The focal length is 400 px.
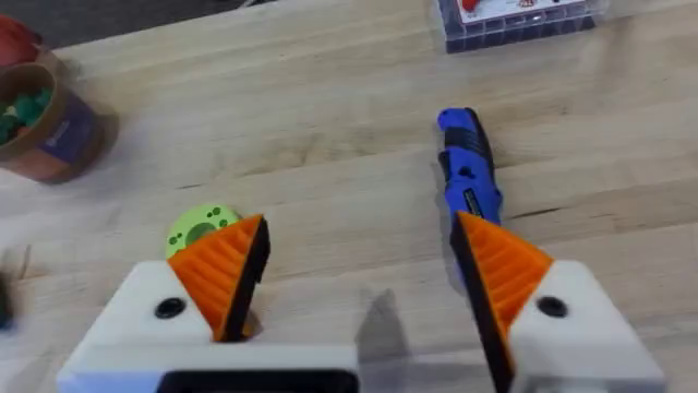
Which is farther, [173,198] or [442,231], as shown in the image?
[173,198]

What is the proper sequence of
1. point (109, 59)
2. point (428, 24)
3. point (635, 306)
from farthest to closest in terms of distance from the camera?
point (109, 59), point (428, 24), point (635, 306)

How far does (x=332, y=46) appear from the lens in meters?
0.567

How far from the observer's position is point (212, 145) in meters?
0.527

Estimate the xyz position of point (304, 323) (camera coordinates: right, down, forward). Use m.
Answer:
(-0.050, 0.136, 0.407)

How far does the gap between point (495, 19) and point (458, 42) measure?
5.0cm

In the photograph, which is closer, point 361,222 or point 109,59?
point 361,222

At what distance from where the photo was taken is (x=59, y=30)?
2.116 m

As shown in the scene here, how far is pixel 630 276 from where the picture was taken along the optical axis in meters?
0.374

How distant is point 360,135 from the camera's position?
0.493 meters

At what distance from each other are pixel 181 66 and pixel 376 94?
31.0 centimetres

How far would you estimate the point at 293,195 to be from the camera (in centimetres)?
47.4

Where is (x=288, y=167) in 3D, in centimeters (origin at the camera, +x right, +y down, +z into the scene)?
(-8.0, -2.9, 49.2)

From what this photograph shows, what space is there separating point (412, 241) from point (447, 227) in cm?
4.0

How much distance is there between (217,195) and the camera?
19.38 inches

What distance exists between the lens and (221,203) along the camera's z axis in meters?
0.487

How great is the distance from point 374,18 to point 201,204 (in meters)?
0.355

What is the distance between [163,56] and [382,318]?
51.8cm

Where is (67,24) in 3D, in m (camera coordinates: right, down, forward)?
(-1.534, -0.892, 2.130)

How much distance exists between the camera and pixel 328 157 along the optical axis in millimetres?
488

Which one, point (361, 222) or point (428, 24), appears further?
point (428, 24)

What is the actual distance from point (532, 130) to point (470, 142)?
0.089 metres

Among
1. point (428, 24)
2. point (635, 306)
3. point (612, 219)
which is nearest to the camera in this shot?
point (635, 306)
